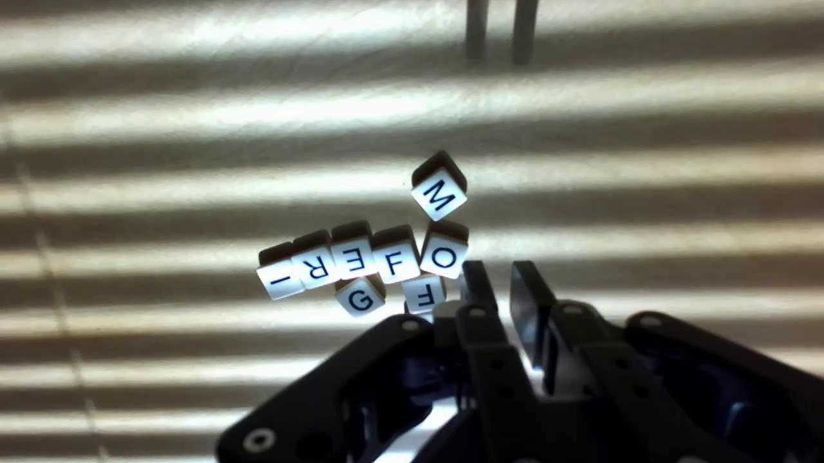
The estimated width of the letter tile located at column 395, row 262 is 2.0 centimeters.
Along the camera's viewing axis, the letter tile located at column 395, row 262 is 22.0 centimeters out.
